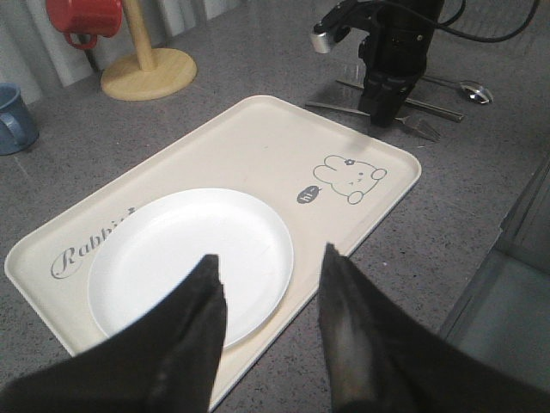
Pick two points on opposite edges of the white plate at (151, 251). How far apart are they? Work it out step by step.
Physical span ≈ 18.0 cm
Edges: (95, 256), (290, 273)
Span in the image = sqrt((290 - 95)^2 + (273 - 256)^2) = 196 px
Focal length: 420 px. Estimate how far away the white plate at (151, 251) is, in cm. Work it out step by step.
Depth = focal length * physical span / span in the image = 420 * 18.0 / 196 = 38.6 cm
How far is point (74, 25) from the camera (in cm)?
53.3
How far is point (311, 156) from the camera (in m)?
0.506
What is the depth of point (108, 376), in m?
0.063
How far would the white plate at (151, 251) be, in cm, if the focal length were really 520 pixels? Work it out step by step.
Depth = focal length * physical span / span in the image = 520 * 18.0 / 196 = 47.8 cm
